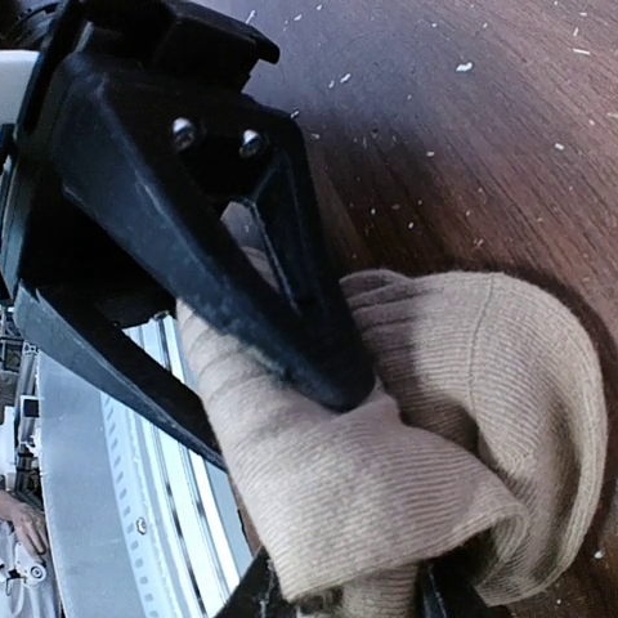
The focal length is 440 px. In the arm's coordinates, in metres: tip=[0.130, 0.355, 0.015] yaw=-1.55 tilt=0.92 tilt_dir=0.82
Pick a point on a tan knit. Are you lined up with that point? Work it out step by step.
Tan knit: pixel (444, 425)
Going straight down, the gripper lands at: (392, 526)
Offset right in the picture ~ 0.022 m
Offset up in the picture ~ 0.029 m
Picture right, in the arm's axes = (cos(yaw), sin(yaw)) = (cos(-1.55), sin(-1.55)) = (0.021, -1.000)
Picture up, in the arm's axes = (-sin(yaw), cos(yaw)) = (1.000, 0.021)
Move = offset right * picture right + offset up * picture up = 0.022 * (0.021, -1.000) + 0.029 * (1.000, 0.021) = (0.029, -0.021) m
Target = tip + move = (0.130, 0.355) + (0.029, -0.021) = (0.159, 0.334) m
Distance to move = sqrt(0.029**2 + (-0.021)**2) = 0.036 m
Lined up (within 0.02 m)? 0.036 >= 0.02, so no
